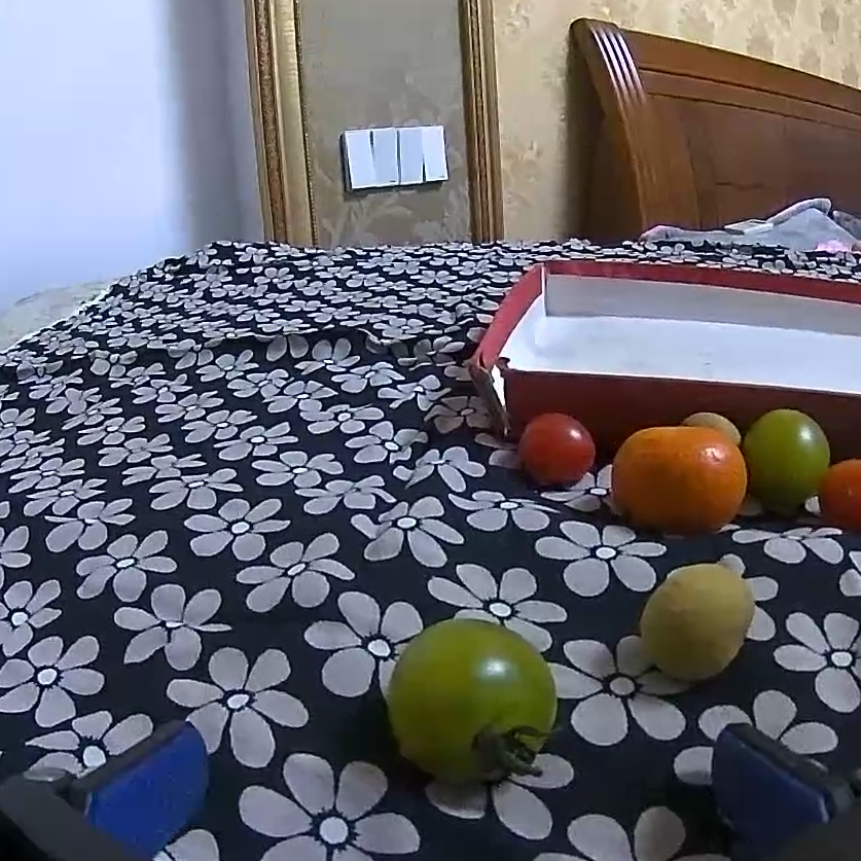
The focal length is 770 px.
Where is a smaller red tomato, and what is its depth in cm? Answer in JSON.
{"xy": [555, 445], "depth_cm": 27.6}
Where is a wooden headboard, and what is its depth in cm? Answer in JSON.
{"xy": [681, 135], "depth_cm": 129.7}
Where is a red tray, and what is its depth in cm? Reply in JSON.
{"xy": [624, 349], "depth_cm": 40.6}
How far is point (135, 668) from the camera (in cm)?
18.5
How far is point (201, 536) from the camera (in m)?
0.242
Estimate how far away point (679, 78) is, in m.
1.274
